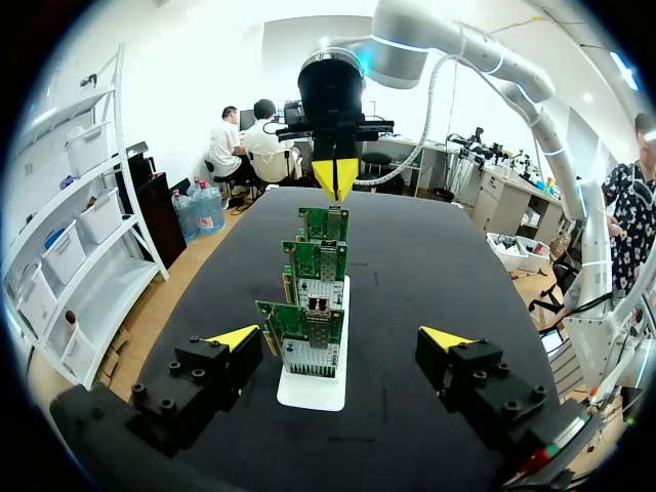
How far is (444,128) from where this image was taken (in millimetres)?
2302

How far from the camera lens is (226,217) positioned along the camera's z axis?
2.053m

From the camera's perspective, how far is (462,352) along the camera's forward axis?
68mm

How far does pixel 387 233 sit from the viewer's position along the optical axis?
511 mm

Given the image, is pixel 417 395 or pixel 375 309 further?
pixel 375 309

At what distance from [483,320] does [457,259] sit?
17.0 cm

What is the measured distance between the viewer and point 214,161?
1888 mm

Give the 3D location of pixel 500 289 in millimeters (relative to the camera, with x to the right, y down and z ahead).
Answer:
(352, 84, 365)

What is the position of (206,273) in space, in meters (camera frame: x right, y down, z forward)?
(-0.259, 0.044, 0.368)

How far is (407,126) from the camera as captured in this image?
7.863ft

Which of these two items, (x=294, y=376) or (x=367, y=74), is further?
(x=367, y=74)

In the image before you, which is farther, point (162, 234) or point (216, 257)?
point (162, 234)

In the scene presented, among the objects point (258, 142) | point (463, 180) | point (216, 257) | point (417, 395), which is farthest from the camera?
point (463, 180)

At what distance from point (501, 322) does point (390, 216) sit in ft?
1.296

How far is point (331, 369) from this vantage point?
0.194 metres

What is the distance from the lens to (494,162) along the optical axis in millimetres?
1607

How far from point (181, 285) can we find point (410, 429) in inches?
64.34

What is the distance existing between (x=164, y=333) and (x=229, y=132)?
7.556 ft

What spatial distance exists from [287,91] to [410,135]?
179.2 cm

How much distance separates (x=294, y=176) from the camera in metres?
2.142

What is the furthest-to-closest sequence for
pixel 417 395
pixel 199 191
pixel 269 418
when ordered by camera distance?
pixel 199 191 > pixel 417 395 > pixel 269 418

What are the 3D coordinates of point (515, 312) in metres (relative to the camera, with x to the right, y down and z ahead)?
(0.357, 0.124, 0.314)

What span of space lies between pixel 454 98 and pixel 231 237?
3119 mm
